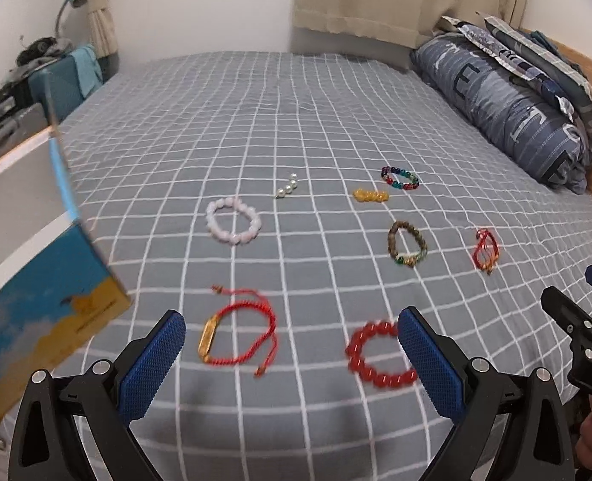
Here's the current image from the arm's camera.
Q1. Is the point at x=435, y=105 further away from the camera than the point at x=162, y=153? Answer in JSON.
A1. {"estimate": true}

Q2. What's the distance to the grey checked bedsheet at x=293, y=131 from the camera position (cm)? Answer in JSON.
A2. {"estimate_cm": 50.1}

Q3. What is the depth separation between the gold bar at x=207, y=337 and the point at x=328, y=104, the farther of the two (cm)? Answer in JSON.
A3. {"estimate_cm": 46.0}

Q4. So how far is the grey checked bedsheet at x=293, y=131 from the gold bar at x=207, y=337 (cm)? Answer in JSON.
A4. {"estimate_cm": 43.3}

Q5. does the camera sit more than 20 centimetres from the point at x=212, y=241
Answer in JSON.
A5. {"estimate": true}

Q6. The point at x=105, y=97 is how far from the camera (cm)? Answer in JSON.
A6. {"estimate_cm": 65.9}

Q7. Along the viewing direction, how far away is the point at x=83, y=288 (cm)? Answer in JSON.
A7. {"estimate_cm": 15.6}

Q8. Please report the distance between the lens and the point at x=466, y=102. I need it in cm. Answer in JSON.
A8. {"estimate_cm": 71.2}

